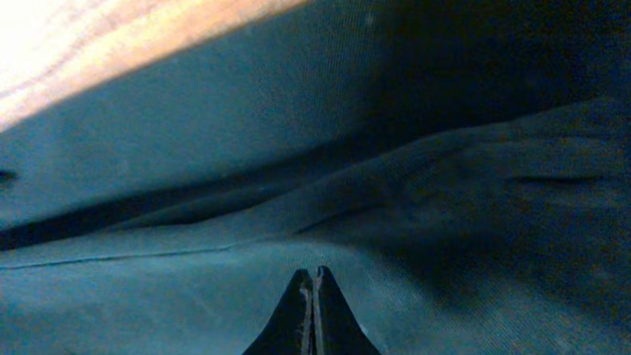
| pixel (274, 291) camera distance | 5.7 inches |
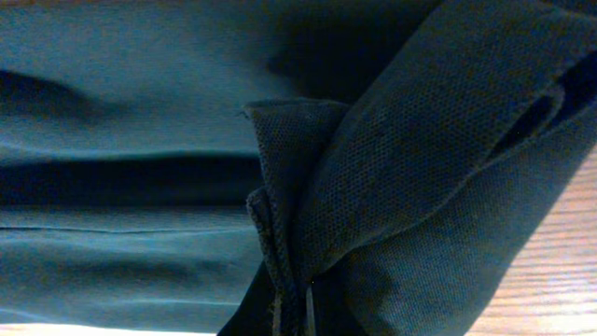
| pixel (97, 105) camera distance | 4.4 inches |
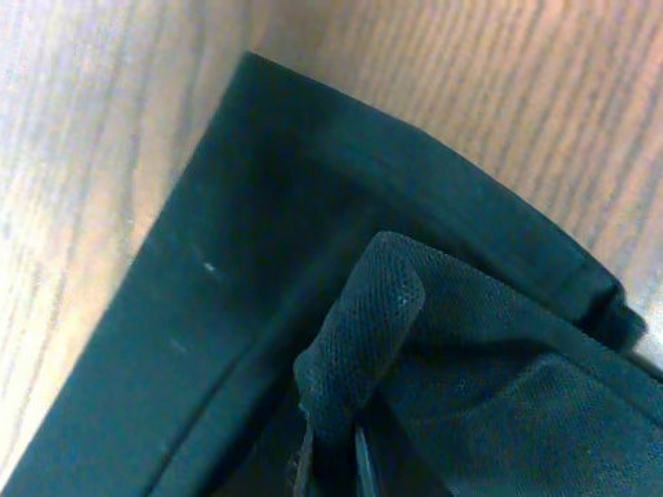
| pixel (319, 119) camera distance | 5.8 inches |
